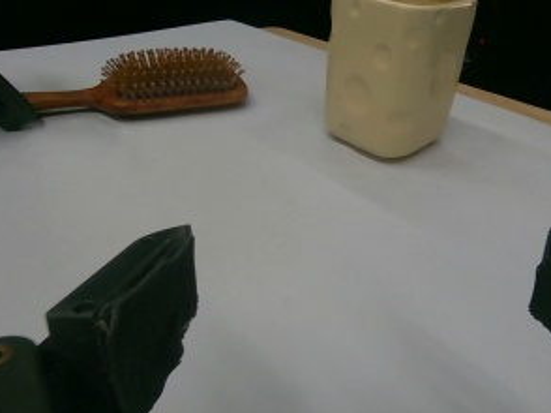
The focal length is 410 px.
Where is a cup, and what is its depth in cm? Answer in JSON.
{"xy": [398, 38], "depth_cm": 25.9}
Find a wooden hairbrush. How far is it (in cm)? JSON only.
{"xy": [162, 79], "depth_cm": 34.8}
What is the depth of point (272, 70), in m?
0.480
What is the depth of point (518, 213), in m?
0.275
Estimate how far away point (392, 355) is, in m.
0.181
